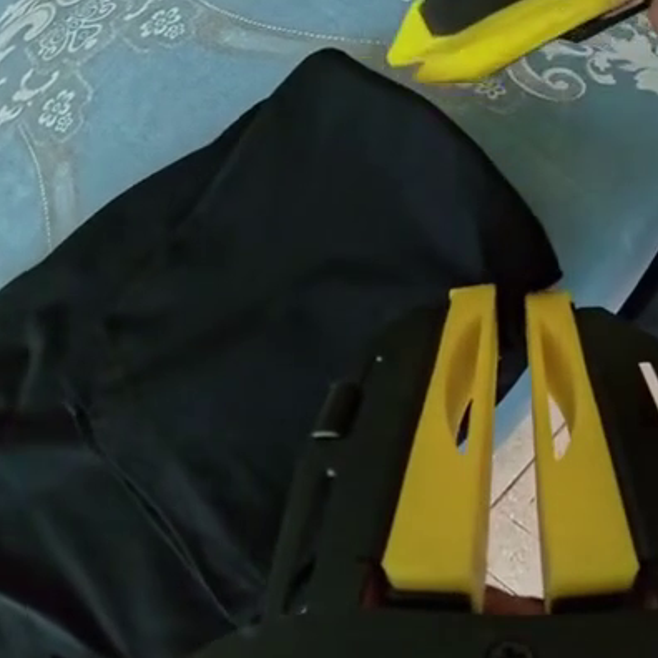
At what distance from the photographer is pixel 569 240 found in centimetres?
26.2

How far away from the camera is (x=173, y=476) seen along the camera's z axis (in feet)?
0.85

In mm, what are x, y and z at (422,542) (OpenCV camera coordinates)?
(12, 33, 67)

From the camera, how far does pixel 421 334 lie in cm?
10.5

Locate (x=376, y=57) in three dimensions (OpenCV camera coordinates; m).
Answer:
(0.023, -0.204, 0.324)

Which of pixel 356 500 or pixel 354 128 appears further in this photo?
pixel 354 128

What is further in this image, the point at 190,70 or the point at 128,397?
the point at 190,70

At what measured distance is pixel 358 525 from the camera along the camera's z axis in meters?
0.07

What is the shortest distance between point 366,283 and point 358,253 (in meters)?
0.02

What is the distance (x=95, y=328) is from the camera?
298 millimetres

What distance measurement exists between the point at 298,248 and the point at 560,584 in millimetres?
233

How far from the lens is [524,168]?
0.28m

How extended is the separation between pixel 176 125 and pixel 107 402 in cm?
20.4

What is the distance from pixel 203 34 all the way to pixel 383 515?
0.43 m

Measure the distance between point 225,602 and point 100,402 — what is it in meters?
0.13

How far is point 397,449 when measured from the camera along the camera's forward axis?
0.08 m

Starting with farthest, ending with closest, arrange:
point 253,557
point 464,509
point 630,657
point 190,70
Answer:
point 190,70, point 253,557, point 464,509, point 630,657

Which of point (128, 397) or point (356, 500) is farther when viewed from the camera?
point (128, 397)

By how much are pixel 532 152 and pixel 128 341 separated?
28.4 cm

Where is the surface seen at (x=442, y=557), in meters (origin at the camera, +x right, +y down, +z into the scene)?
(0.015, 0.034, 0.064)

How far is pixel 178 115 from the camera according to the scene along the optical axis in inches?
13.73

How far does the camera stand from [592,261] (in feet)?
0.86

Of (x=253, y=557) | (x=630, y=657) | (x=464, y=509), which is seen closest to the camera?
(x=630, y=657)
